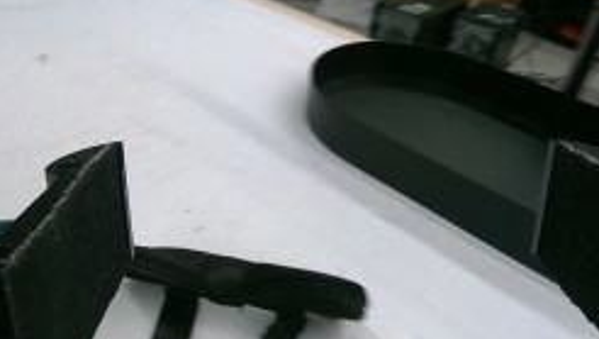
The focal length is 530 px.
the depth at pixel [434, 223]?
From the lens, pixel [434, 223] is about 284 mm away.
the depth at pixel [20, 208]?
From the lens, pixel [20, 208] is about 250 mm away.
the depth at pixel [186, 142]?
From the lens, pixel [186, 142] is about 318 mm away.
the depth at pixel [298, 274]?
From the lens, pixel [298, 274] is about 190 mm away.
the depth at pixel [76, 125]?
From the lens, pixel [76, 125] is about 316 mm away.
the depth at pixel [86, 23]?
From the lens, pixel [86, 23] is about 453 mm away.
